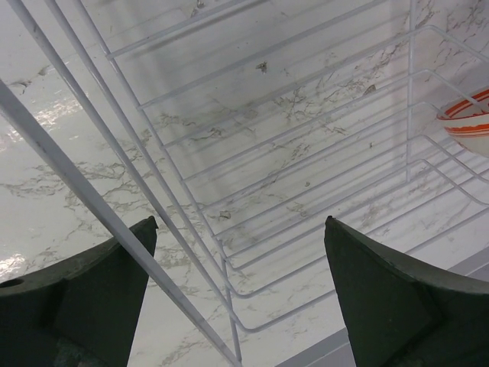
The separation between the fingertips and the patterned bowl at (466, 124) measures 169mm.
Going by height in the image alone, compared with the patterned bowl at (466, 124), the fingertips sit lower.
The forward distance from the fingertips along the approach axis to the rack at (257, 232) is 73mm.
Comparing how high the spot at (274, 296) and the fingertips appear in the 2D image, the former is lower.
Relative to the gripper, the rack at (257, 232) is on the right.
